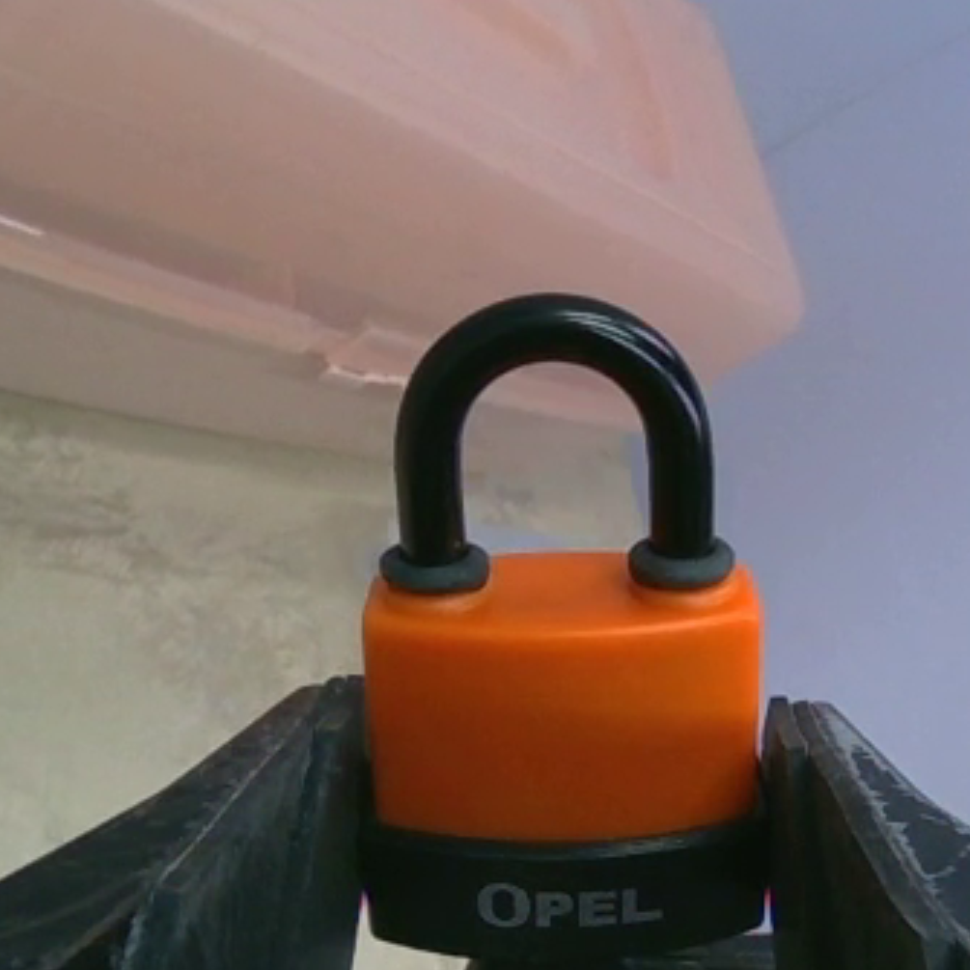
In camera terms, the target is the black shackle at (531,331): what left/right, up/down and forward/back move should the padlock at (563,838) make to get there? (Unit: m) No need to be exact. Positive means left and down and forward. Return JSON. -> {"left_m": 0.00, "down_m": -0.05, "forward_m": -0.01}
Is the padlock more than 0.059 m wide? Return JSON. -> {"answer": false}
